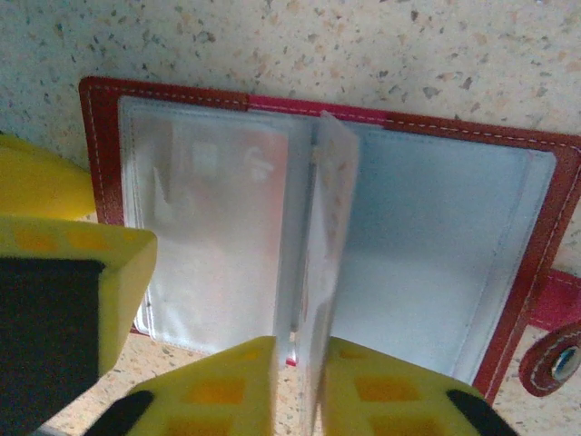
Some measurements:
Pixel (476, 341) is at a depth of 12 cm.
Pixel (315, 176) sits 11 cm from the camera.
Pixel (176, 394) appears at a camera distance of 6 cm.
